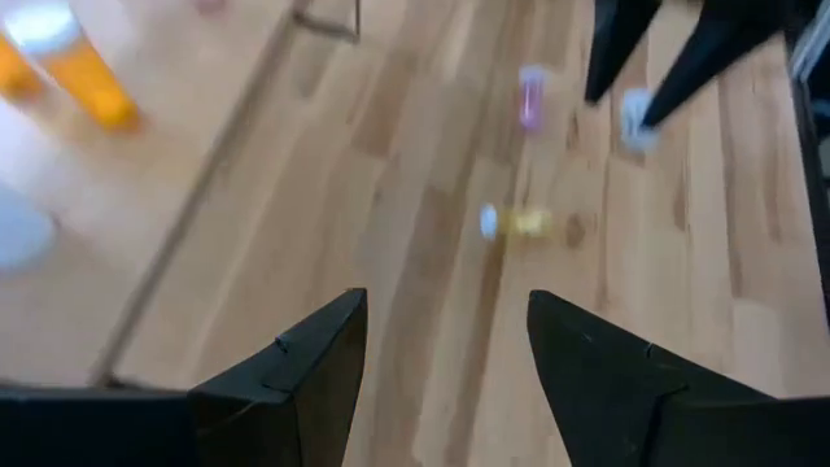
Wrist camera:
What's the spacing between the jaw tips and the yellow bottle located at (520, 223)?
12.3 inches
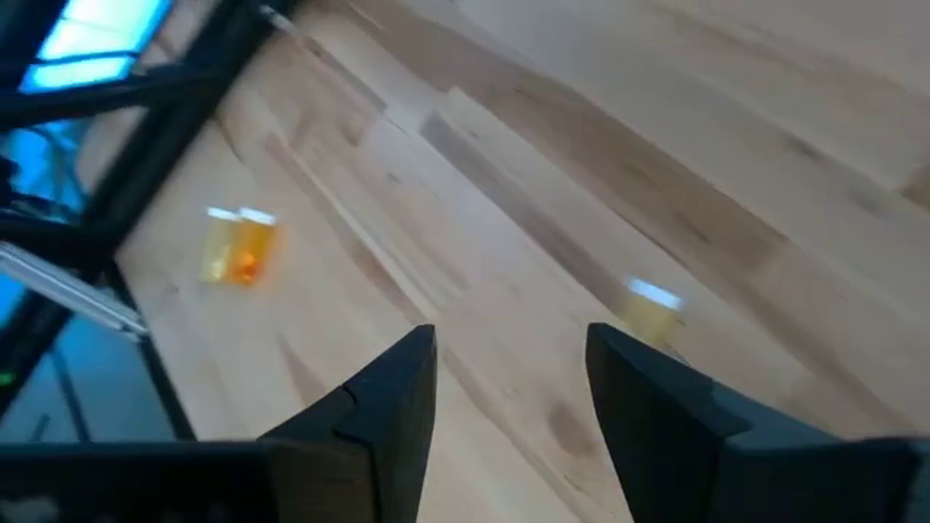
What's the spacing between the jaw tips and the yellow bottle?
6.6 inches
